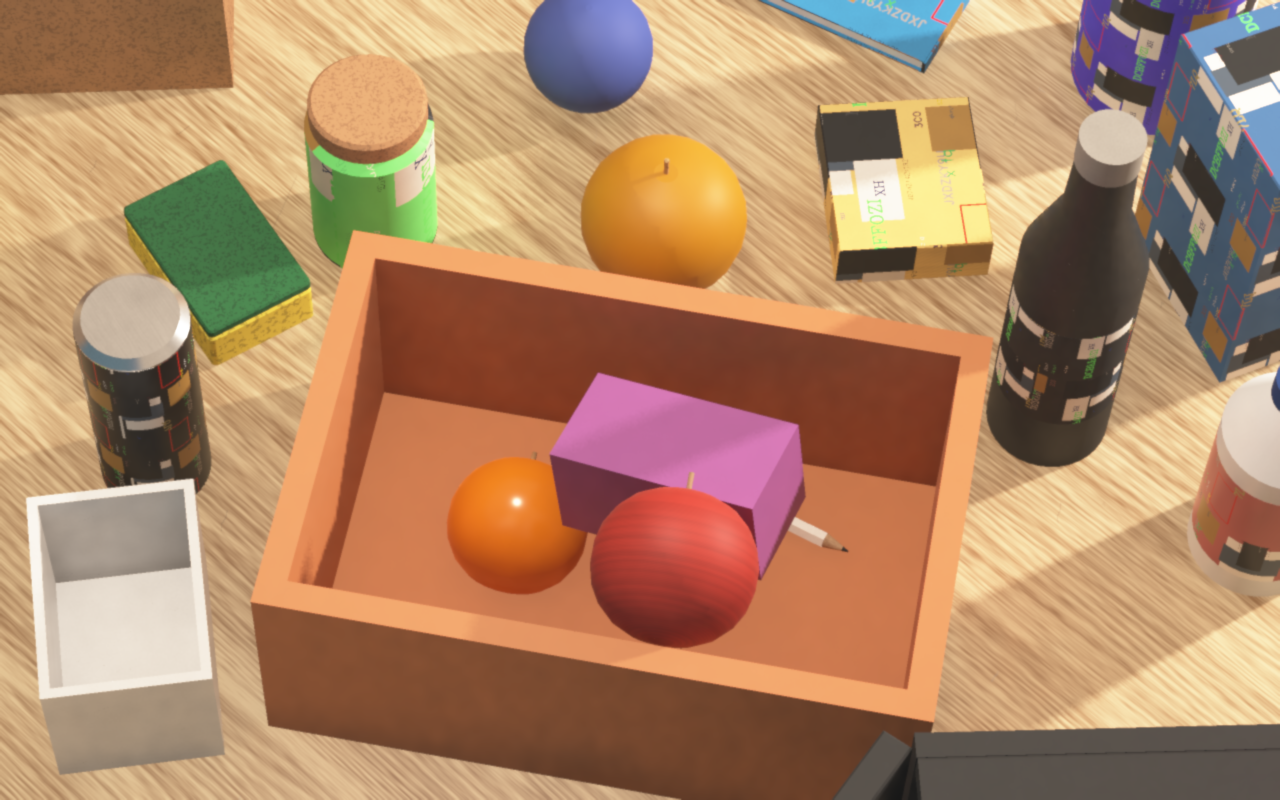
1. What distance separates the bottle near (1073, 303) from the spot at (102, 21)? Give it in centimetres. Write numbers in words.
fifty-two centimetres
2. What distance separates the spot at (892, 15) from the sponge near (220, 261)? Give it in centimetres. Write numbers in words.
thirty-eight centimetres
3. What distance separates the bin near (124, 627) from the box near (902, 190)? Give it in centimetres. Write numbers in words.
forty-four centimetres
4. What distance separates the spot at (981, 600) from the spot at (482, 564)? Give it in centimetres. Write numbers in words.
twenty-four centimetres
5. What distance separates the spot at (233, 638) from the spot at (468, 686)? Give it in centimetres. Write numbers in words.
fifteen centimetres
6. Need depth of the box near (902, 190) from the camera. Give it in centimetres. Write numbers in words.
one hundred seventy-five centimetres
